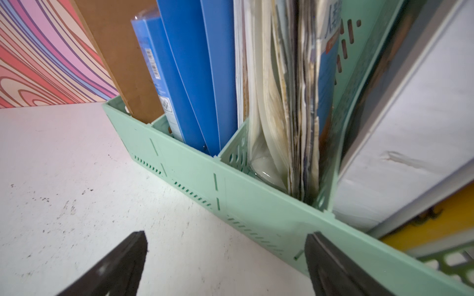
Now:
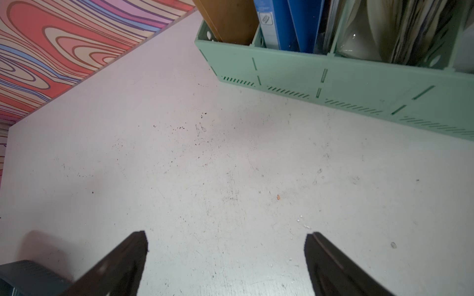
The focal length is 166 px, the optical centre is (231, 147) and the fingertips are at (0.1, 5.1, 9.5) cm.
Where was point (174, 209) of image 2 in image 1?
out of view
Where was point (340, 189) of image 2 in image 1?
out of view
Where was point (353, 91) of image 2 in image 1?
[248, 212]
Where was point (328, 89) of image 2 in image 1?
[225, 202]
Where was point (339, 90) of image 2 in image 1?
[236, 207]
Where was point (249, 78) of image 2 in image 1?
[155, 164]
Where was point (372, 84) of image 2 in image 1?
[262, 208]
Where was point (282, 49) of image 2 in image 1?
[185, 142]
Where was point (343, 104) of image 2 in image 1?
[244, 227]
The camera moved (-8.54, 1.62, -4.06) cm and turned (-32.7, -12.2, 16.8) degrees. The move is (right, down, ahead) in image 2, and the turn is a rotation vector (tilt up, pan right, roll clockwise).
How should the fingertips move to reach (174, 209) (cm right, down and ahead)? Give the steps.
Match in image 1: out of view, so can't triangulate
Depth ≈ 28.4 cm
Right of the camera ≈ -9.7 cm
Down from the camera ≈ 9.9 cm
From the fingertips = (right, down, depth) - fingertips = (-9.7, 9.9, 28.4) - (0.1, 5.1, 9.5) = (-9.8, 4.8, 18.9) cm
Would closing now pinch that exact spot? no
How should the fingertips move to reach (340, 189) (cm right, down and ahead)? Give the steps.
Match in image 1: out of view, so can't triangulate
Depth ≈ 21.5 cm
Right of the camera ≈ 14.2 cm
Down from the camera ≈ 5.0 cm
From the fingertips = (right, down, depth) - fingertips = (14.2, 5.0, 21.5) - (0.1, 5.1, 9.5) = (14.1, -0.1, 12.0) cm
Would closing now pinch that exact spot? no
